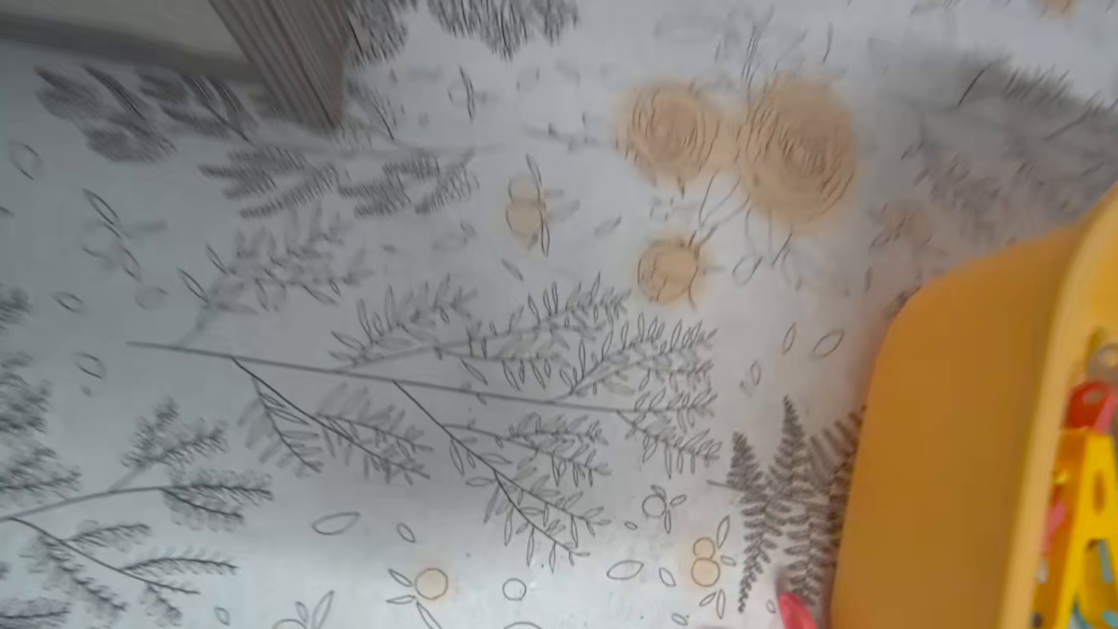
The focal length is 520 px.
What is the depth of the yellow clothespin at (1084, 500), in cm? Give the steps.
True size ≈ 5.5 cm
Opposite edges: (1084, 429), (1084, 620)
Apparent size = 620 - 429 = 191 px
Depth = focal length · true size / apparent size = 520 · 5.5 / 191 = 15.0 cm
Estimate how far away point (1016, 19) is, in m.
0.176
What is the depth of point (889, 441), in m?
0.142
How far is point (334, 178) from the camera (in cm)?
14.0
